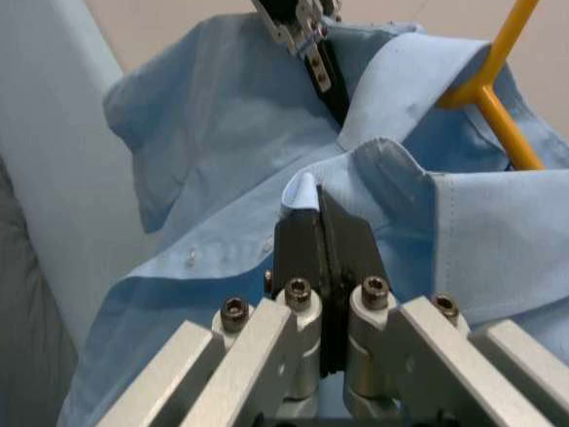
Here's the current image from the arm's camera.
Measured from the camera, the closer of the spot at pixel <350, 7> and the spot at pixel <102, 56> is the spot at pixel <350, 7>.
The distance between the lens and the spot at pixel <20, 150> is 0.917 metres.
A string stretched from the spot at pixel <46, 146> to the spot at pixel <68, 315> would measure 0.375 metres.
